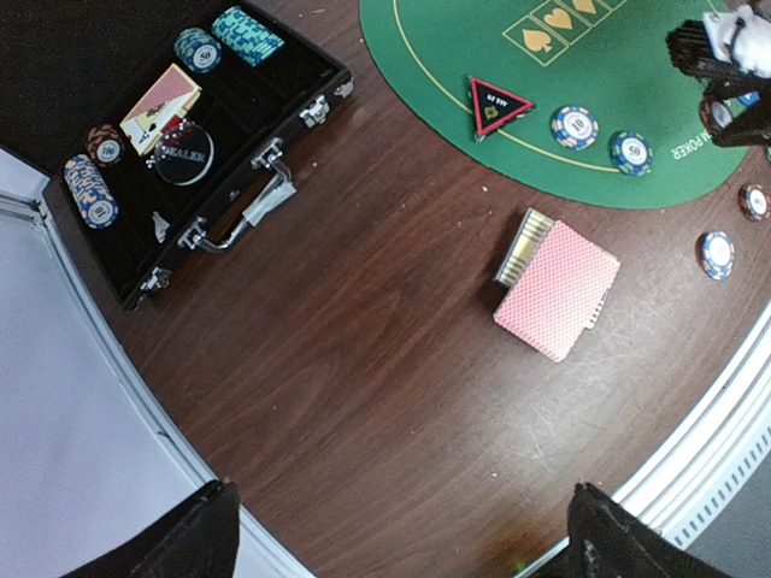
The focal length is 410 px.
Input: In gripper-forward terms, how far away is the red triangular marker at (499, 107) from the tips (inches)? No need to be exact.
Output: About 12 in.
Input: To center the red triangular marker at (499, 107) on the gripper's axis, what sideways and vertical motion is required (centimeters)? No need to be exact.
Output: Right 9 cm, up 11 cm.
